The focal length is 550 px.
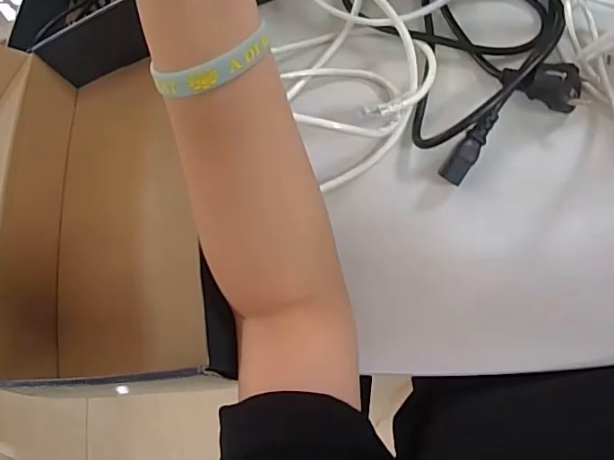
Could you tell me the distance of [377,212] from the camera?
1.240ft

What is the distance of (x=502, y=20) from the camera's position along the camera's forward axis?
1.231 ft

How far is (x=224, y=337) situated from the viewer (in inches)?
12.75

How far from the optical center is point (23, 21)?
0.545 meters

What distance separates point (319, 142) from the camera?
16.16 inches

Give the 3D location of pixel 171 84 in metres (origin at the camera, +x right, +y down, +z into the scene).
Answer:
(-0.060, -0.059, 0.227)

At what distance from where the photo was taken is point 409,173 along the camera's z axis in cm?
37.6

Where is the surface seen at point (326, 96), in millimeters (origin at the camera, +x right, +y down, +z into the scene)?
(15, -104, 423)

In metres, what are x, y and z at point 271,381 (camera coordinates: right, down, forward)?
(-0.023, 0.085, 0.302)

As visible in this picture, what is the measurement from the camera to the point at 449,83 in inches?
15.06

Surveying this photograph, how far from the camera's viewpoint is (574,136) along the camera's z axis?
33.2 cm

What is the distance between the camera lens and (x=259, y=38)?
0.231m
